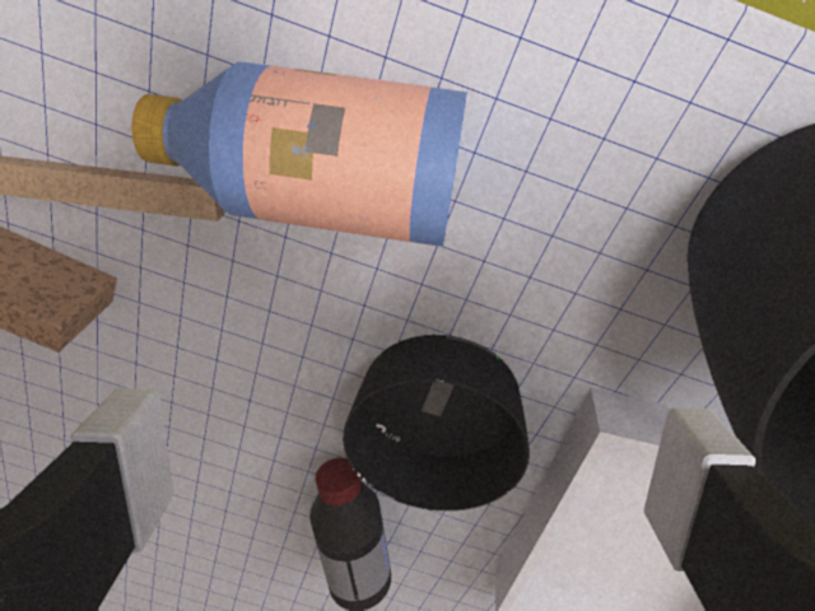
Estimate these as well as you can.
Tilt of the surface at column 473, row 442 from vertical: 90°
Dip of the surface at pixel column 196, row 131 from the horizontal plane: 42°
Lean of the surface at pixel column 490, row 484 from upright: 4°
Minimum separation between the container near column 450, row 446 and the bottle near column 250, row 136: 77 mm
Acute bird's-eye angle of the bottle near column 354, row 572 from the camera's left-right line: 85°
